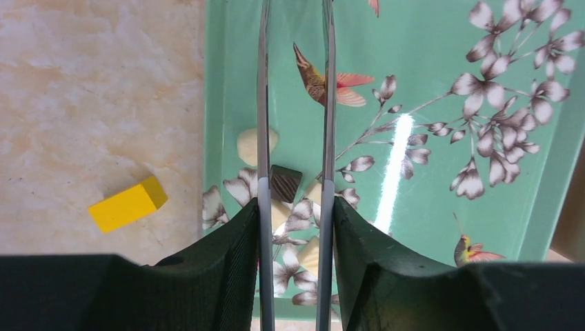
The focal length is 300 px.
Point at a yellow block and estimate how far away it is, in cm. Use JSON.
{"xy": [136, 201], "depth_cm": 23.2}
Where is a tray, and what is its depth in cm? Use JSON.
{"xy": [461, 118], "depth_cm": 24.9}
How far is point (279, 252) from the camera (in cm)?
27.1
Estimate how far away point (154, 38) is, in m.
0.227
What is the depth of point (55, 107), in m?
0.236
